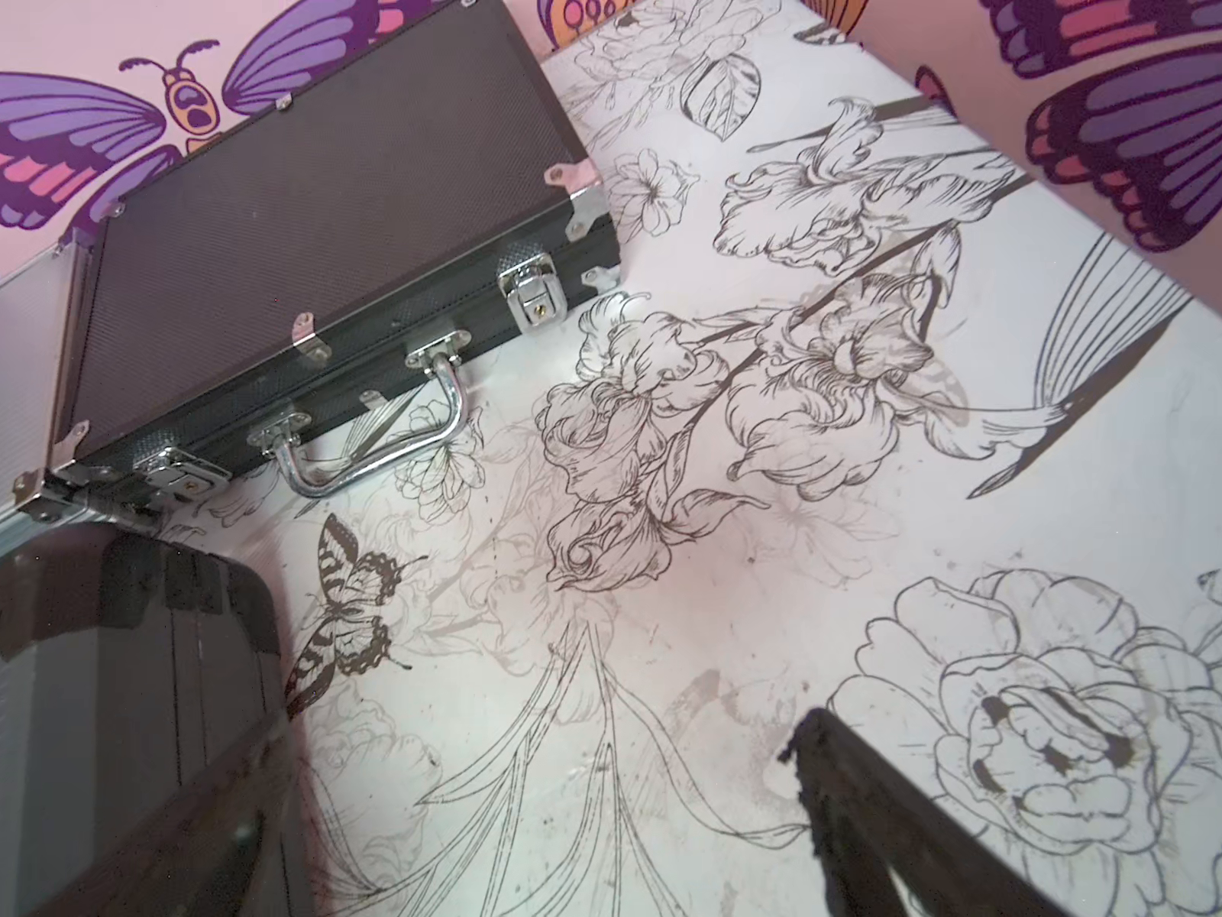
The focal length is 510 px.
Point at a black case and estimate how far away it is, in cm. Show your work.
Location: (359, 212)
Endpoints: (60, 401), (569, 123)
Apparent span = sqrt((569 - 60)^2 + (401 - 123)^2) = 580 px
Actual span ≈ 29.7 cm
Depth = focal length * actual span / apparent span = 510 * 29.7 / 580 = 26.1 cm
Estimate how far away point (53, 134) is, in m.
0.341
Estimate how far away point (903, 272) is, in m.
0.225
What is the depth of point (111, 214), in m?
0.343
